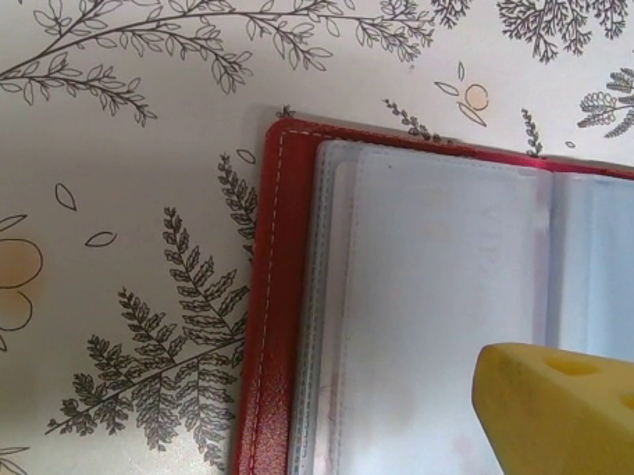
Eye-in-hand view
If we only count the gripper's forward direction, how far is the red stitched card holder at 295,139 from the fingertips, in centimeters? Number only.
5.5
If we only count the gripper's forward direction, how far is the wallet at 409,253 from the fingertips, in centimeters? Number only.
4.7
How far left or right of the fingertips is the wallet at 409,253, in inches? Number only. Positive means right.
1.7
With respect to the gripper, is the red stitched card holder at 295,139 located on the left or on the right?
right
